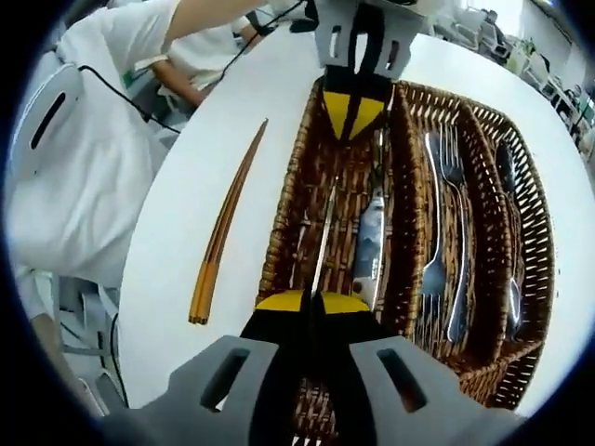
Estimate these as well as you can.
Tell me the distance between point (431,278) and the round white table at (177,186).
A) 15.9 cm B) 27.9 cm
B) 27.9 cm
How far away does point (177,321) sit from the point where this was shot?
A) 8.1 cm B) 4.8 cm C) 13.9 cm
C) 13.9 cm
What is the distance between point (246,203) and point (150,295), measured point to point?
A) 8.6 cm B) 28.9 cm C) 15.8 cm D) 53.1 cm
C) 15.8 cm
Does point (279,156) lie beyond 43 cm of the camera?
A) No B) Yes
A) No
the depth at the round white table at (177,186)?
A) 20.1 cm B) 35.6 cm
A) 20.1 cm
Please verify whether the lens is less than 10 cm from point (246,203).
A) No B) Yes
A) No
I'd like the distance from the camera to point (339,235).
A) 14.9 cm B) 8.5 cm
A) 14.9 cm
